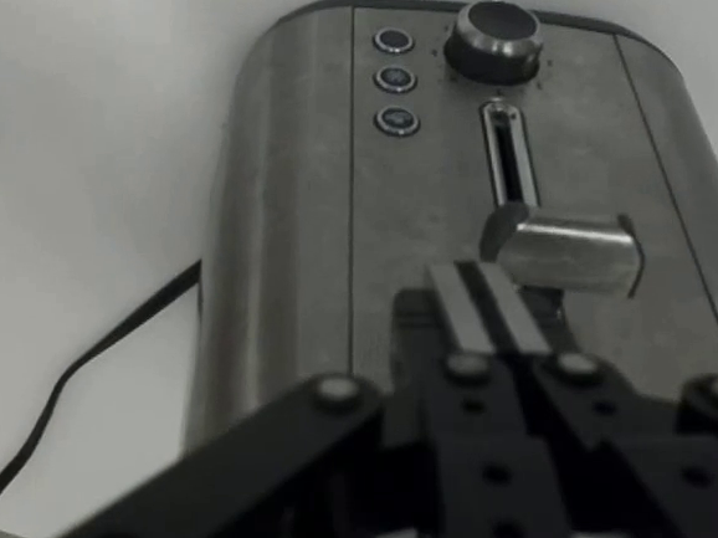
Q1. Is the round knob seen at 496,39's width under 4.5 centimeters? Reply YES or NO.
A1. YES

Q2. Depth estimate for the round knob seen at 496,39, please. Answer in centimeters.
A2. 25.4 centimeters

